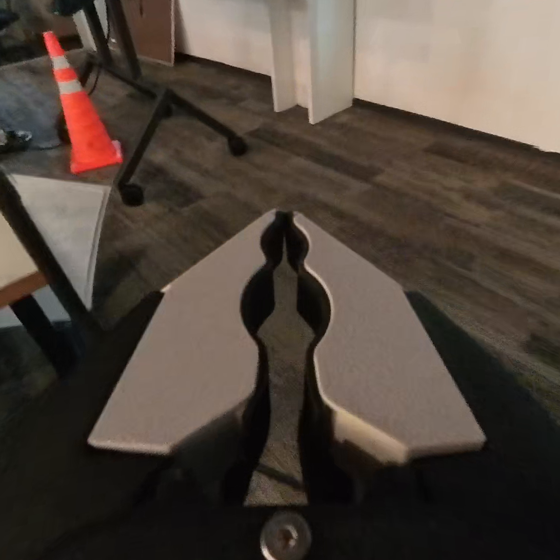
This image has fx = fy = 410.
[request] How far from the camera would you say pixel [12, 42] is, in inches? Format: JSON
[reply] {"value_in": 180.9}
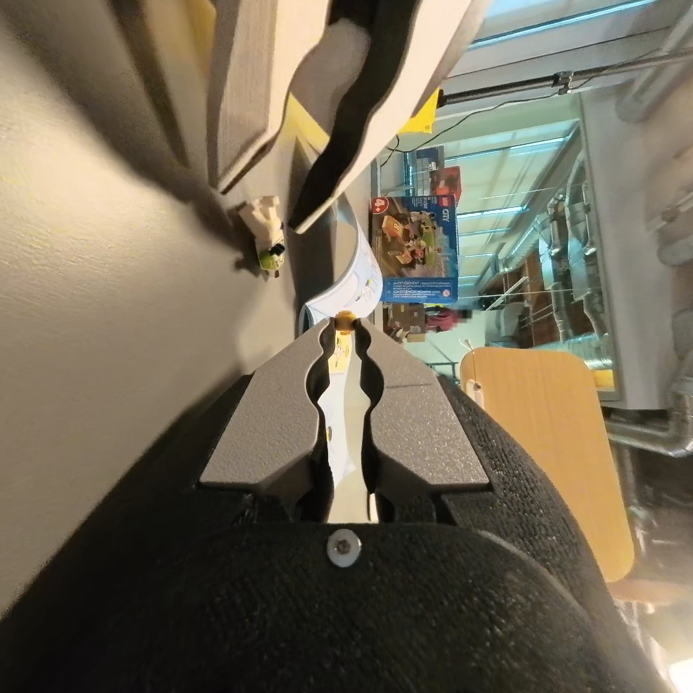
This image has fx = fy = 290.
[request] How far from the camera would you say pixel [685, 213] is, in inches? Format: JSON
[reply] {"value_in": 87.6}
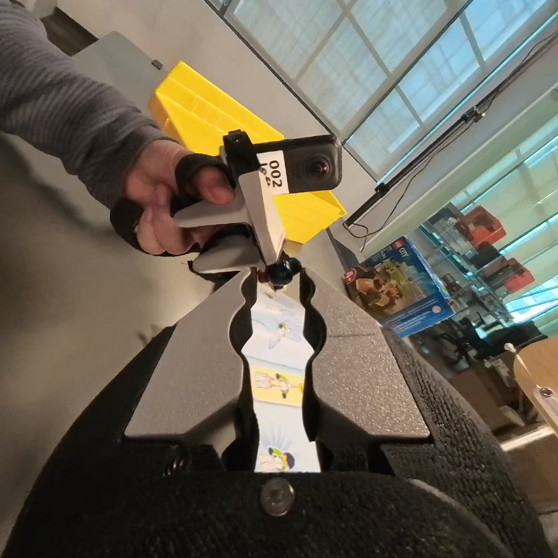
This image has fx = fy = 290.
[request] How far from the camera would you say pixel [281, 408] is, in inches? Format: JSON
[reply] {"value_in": 10.3}
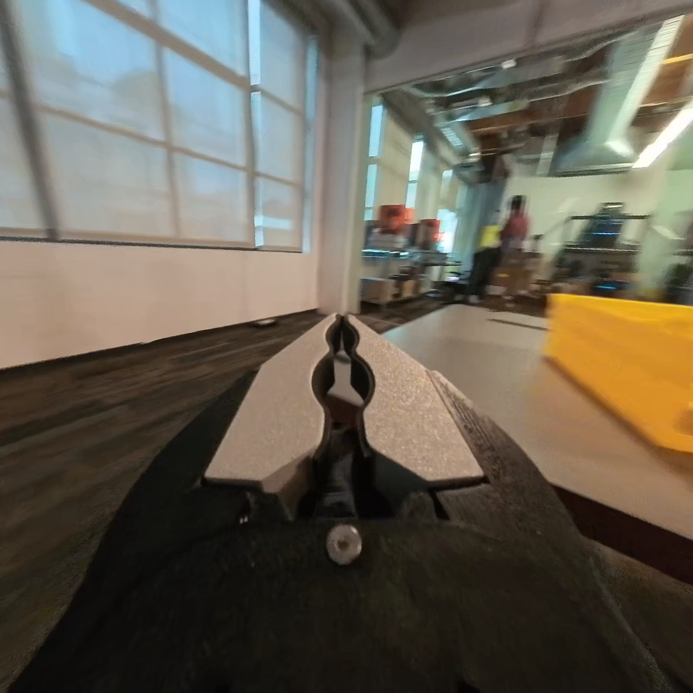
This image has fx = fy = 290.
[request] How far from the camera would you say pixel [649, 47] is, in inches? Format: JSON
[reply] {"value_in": 108.2}
